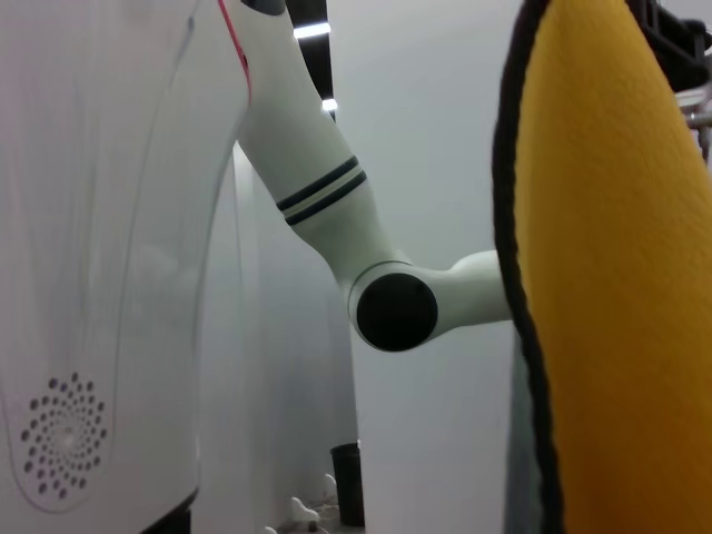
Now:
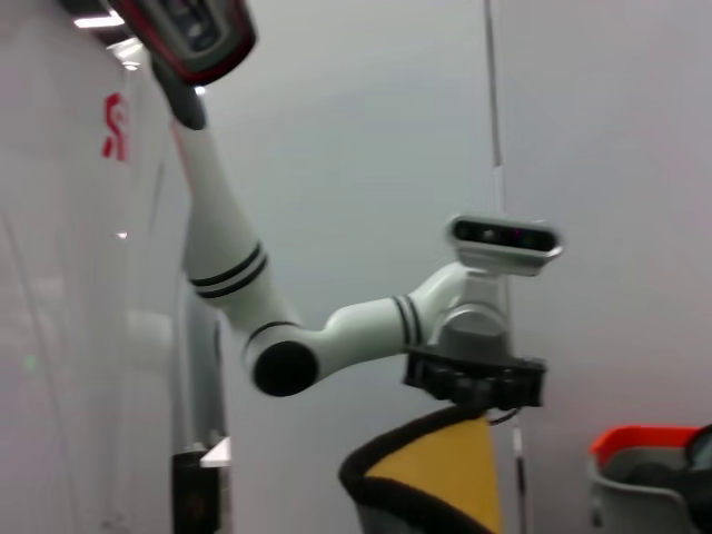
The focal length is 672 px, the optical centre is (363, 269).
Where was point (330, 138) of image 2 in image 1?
[459, 72]
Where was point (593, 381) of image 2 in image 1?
out of view
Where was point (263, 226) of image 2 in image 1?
[388, 175]
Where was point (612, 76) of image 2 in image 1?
out of view
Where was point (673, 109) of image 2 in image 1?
out of view
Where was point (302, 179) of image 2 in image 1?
[428, 121]
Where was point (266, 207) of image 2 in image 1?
[391, 154]
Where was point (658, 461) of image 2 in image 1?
out of view
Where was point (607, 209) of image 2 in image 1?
out of view
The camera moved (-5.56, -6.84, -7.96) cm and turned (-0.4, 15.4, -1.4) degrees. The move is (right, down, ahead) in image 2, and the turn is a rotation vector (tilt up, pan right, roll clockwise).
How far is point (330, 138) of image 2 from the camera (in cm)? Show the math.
Same point in image 1: (459, 72)
Lens distortion: small
Without the rotation = (459, 72) rotated by (0.4, -15.4, 1.4) degrees = (282, 68)
Shift in y = 68 - 138 = -70 px
Pixels from centre = 68 - 269 = -201 px
Depth = (focal length * move down - pixels from centre * move ahead) / shift = (672 * (-6.84) - (-201) * (-7.96)) / (-70) = (-4596.48 - 1599.96) / (-70) = -6196.44 / (-70) = 88.5 cm
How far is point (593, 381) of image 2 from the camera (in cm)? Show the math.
Same point in image 1: out of view, so can't triangulate
Depth ≈ 85.2 cm
